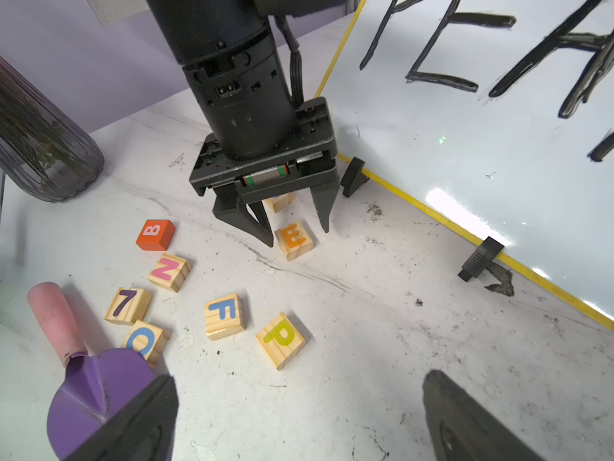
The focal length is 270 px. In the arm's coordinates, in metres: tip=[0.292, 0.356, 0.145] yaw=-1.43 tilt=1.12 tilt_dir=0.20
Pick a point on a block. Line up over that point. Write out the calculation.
Block: at (280, 338)
Going straight down, the gripper lands at: (316, 423)
Offset right in the picture ≈ -0.027 m
Offset up in the picture ≈ 0.052 m
Picture right, in the arm's axes = (cos(yaw), sin(yaw)) = (cos(-1.43), sin(-1.43)) = (0.140, -0.990)
Picture up, in the arm's axes = (-sin(yaw), cos(yaw)) = (0.990, 0.140)
Move = offset right × picture right + offset up × picture up = -0.027 × (0.140, -0.990) + 0.052 × (0.990, 0.140) = (0.048, 0.034) m
New position = tip + move = (0.292, 0.356) + (0.048, 0.034) = (0.340, 0.390) m
Length of the move = √(0.048² + 0.034²) = 0.059 m
Lined up before the move (within 0.02 m)? 0.059 ≥ 0.02, so no
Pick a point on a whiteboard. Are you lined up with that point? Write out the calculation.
Whiteboard: at (484, 157)
Going straight down, the gripper lands at: (316, 423)
Offset right in the picture ≈ 0.151 m
Offset up in the picture ≈ 0.168 m
Picture right, in the arm's axes = (cos(yaw), sin(yaw)) = (cos(-1.43), sin(-1.43)) = (0.140, -0.990)
Picture up, in the arm's axes = (-sin(yaw), cos(yaw)) = (0.990, 0.140)
Move = offset right × picture right + offset up × picture up = 0.151 × (0.140, -0.990) + 0.168 × (0.990, 0.140) = (0.187, -0.126) m
New position = tip + move = (0.292, 0.356) + (0.187, -0.126) = (0.479, 0.230) m
Length of the move = √(0.187² + (-0.126)²) = 0.225 m
Lined up (within 0.02 m)? 0.225 ≥ 0.02, so no
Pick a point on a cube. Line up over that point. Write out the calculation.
Cube: at (131, 302)
Going straight down, the gripper lands at: (316, 423)
Offset right in the picture ≈ -0.170 m
Offset up in the picture ≈ 0.088 m
Picture right, in the arm's axes = (cos(yaw), sin(yaw)) = (cos(-1.43), sin(-1.43)) = (0.140, -0.990)
Picture up, in the arm's axes = (-sin(yaw), cos(yaw)) = (0.990, 0.140)
Move = offset right × picture right + offset up × picture up = -0.170 × (0.140, -0.990) + 0.088 × (0.990, 0.140) = (0.063, 0.181) m
New position = tip + move = (0.292, 0.356) + (0.063, 0.181) = (0.355, 0.537) m
Length of the move = √(0.063² + 0.181²) = 0.192 m
Lined up before the move (within 0.02 m)? 0.192 ≥ 0.02, so no
